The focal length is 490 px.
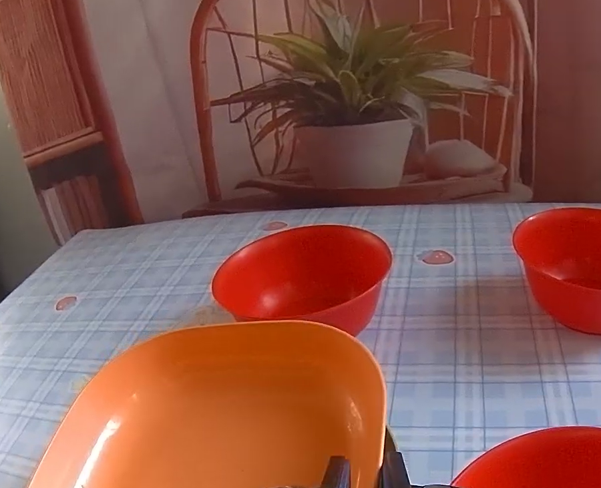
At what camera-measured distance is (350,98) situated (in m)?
0.58

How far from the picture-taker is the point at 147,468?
179mm

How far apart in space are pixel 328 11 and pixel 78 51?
13.38 inches

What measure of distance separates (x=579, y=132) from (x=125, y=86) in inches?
22.68

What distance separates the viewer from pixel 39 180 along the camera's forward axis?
0.73 m

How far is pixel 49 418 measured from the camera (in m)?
0.32

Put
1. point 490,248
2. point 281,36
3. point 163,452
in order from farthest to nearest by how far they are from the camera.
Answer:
point 281,36 > point 490,248 > point 163,452

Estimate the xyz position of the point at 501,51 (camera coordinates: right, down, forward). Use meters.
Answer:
(0.217, -0.230, 0.515)

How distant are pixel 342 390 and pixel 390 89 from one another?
1.528 feet

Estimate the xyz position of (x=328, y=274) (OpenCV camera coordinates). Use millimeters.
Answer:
(20, 22, 364)

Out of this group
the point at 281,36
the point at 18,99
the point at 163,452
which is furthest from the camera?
the point at 18,99

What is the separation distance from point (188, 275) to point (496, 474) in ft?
1.14

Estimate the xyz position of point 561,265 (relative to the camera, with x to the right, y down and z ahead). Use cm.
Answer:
(19.0, 0.9, 33.5)

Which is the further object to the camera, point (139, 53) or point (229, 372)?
point (139, 53)

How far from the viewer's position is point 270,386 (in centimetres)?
19.1

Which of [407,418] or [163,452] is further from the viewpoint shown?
[407,418]

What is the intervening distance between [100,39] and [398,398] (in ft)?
1.95

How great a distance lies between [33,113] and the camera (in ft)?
2.21

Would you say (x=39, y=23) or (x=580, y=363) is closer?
(x=580, y=363)

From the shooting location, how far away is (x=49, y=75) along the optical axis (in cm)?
63.6

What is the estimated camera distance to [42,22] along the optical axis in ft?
1.96

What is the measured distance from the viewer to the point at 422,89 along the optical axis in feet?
1.83

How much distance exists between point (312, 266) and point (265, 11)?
35.0cm
